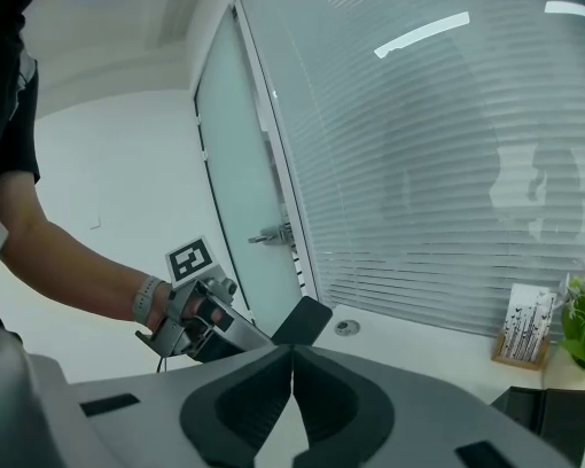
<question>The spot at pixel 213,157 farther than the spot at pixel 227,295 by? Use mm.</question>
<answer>about 911 mm</answer>
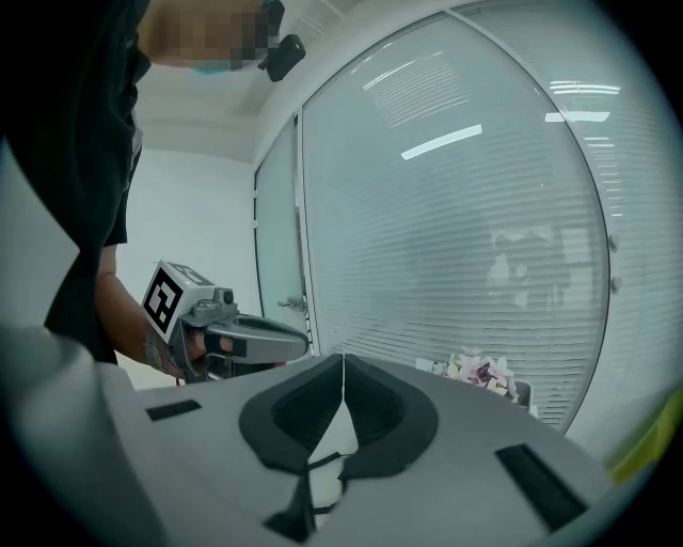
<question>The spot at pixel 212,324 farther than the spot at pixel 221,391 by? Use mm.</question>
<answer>about 89 mm</answer>
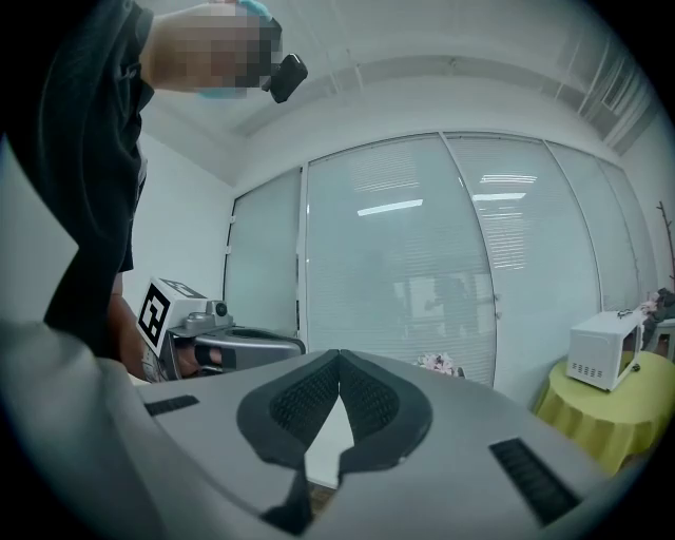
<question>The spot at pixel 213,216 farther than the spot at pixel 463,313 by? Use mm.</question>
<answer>about 651 mm</answer>
